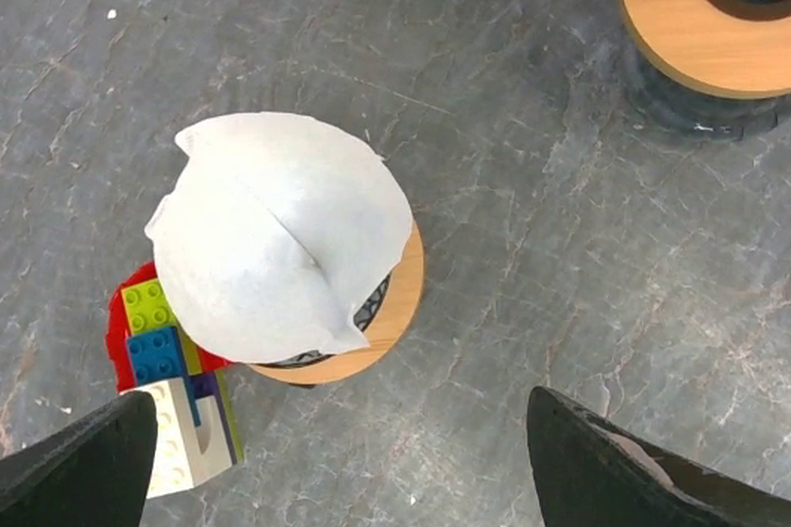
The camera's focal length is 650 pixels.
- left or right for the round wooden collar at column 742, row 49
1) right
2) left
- 1)
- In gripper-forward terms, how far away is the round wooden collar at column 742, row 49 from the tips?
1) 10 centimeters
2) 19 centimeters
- 2)
